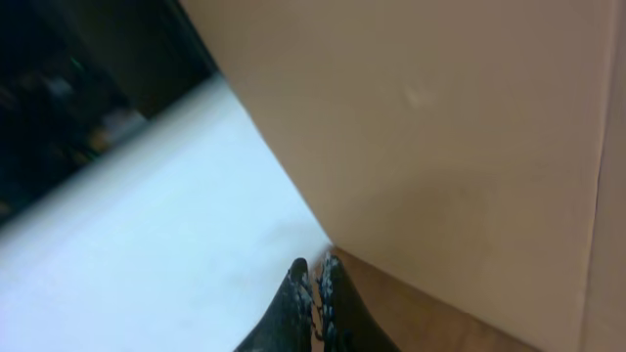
[request] Is the point at column 106, row 255 at less than 90 cm from the camera? Write 1 for yes and 0 for no.
[reply] 1
[request] Estimate, in the real 3D scene, the distance from the point at column 138, row 199 to the point at column 574, row 319. I need it in cm.
[reply] 52.0 cm
[request] Camera-to-point at column 574, row 319 range in cm?
[reply] 32.1 cm
